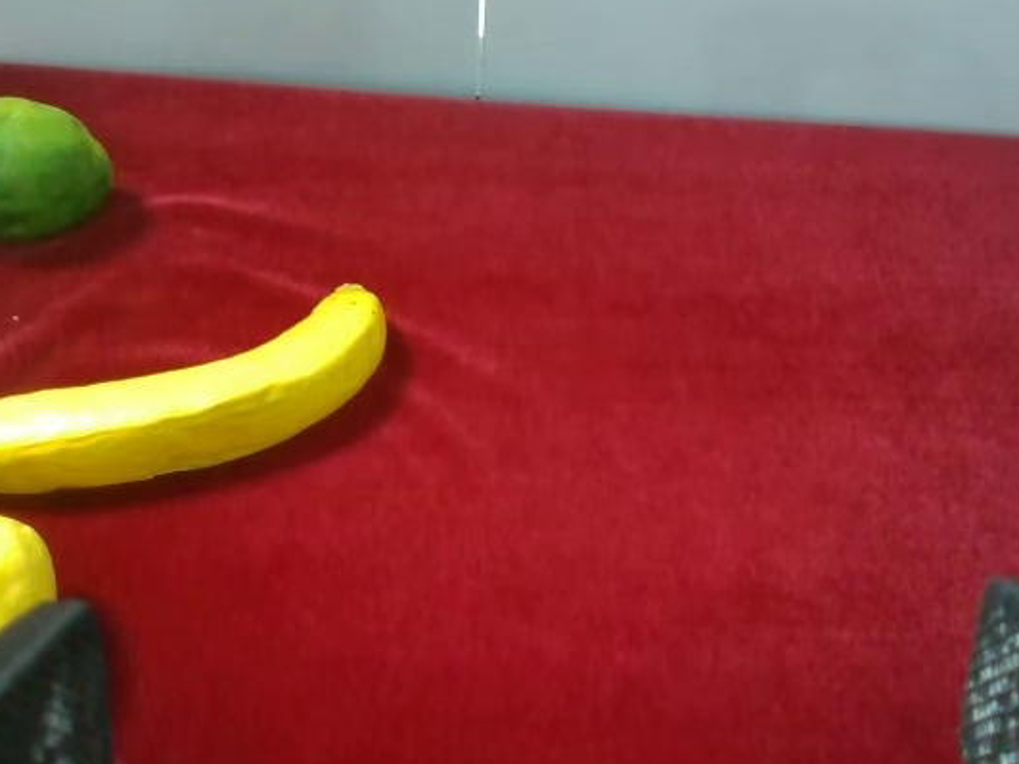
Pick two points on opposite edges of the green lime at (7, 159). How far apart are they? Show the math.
True span ≈ 6.3 cm
Edge pixels: (7, 98), (7, 238)
Span in the image = 238 - 98 = 140 px
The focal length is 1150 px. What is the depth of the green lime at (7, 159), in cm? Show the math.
Depth = focal length * true span / span in the image = 1150 * 6.3 / 140 = 51.8 cm
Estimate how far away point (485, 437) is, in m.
0.488
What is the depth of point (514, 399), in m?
0.504
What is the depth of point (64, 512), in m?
0.451
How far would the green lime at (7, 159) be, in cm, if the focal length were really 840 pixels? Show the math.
Depth = focal length * true span / span in the image = 840 * 6.3 / 140 = 37.8 cm
